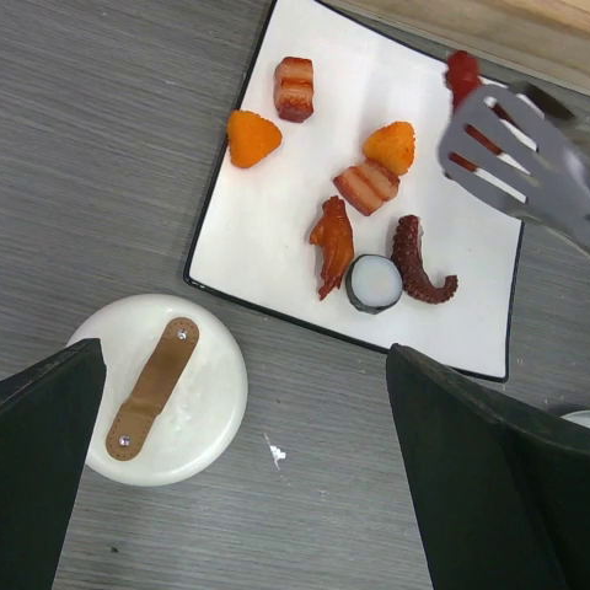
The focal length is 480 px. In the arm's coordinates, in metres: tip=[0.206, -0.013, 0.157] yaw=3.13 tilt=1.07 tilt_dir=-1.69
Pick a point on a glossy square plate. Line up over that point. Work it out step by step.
Glossy square plate: pixel (275, 246)
Where the gripper would land: (201, 365)
Offset right in the image: about 0.045 m
Offset up in the image: about 0.074 m
Image right, in the arm's axes = (cos(yaw), sin(yaw)) = (cos(3.13), sin(3.13)) = (-1.000, 0.012)
Image up, in the arm's axes = (-sin(yaw), cos(yaw)) = (-0.012, -1.000)
Move = offset right * image right + offset up * image up = 0.045 * (-1.000, 0.012) + 0.074 * (-0.012, -1.000) = (-0.046, -0.073) m
Target = tip + move = (0.206, -0.013) + (-0.046, -0.073) = (0.160, -0.086) m
Length of the move = sqrt((-0.046)^2 + (-0.073)^2) = 0.086 m
Lined up before moving (within 0.02 m)? 0.086 >= 0.02, so no
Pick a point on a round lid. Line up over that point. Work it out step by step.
Round lid: pixel (159, 387)
Where the gripper would land: (201, 365)
Offset right in the image: about -0.023 m
Offset up in the image: about -0.012 m
Image right, in the arm's axes = (cos(yaw), sin(yaw)) = (cos(3.13), sin(3.13)) = (-1.000, 0.012)
Image up, in the arm's axes = (-sin(yaw), cos(yaw)) = (-0.012, -1.000)
Move = offset right * image right + offset up * image up = -0.023 * (-1.000, 0.012) + (-0.012) * (-0.012, -1.000) = (0.023, 0.012) m
Target = tip + move = (0.206, -0.013) + (0.023, 0.012) = (0.229, -0.001) m
Length of the move = sqrt(0.023^2 + 0.012^2) = 0.026 m
Lined up before moving (within 0.02 m)? 0.026 >= 0.02, so no
